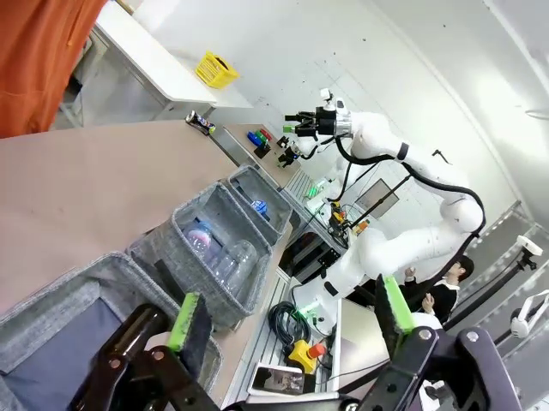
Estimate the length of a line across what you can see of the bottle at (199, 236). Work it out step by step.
Actual size ≈ 5.9 cm
Endpoints: (191, 227), (209, 246)
Size in the image = √((209 − 191)² + (246 − 227)²) = 26 px
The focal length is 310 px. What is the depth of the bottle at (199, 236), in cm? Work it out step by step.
Depth = focal length × actual size / size in the image = 310 × 5.9 / 26 = 70.3 cm
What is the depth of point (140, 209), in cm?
60.2
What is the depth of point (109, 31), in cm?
115.2
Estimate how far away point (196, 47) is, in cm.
255.2
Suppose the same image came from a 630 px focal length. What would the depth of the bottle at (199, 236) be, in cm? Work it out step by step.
Depth = focal length × actual size / size in the image = 630 × 5.9 / 26 = 143.0 cm
